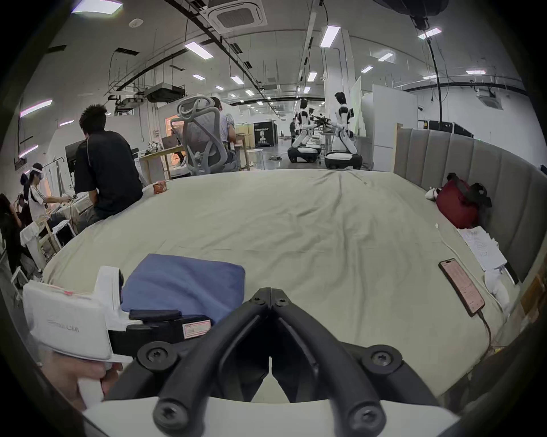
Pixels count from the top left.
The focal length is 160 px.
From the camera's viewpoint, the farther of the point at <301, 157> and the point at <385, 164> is the point at <301, 157>.
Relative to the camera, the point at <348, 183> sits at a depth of 0.70 m.
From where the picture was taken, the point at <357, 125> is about 2.46 m away.
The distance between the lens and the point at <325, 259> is 0.31 m.
